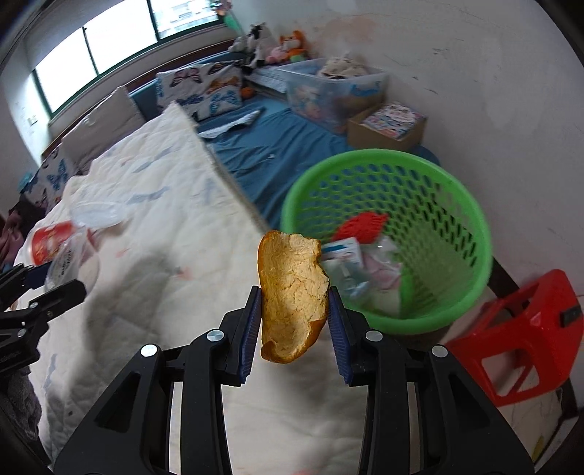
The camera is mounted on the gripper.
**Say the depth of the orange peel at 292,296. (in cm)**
roughly 10.8 centimetres

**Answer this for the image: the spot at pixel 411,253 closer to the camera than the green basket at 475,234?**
nope

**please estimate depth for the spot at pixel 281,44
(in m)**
roughly 1.002 metres

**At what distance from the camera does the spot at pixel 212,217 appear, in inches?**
roughly 8.7 inches

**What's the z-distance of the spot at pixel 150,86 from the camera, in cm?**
roughly 101.5 centimetres

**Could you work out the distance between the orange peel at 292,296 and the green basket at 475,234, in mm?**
roughly 268 millimetres

